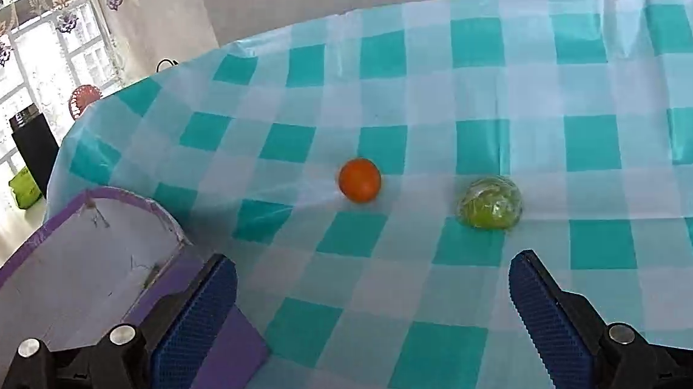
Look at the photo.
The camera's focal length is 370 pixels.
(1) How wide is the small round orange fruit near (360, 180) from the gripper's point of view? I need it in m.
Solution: 0.044 m
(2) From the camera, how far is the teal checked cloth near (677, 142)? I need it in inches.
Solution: 10.9 in
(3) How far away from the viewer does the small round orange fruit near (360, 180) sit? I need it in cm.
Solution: 37.2 cm
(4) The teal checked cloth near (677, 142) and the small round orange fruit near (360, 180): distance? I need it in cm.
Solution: 32.5 cm
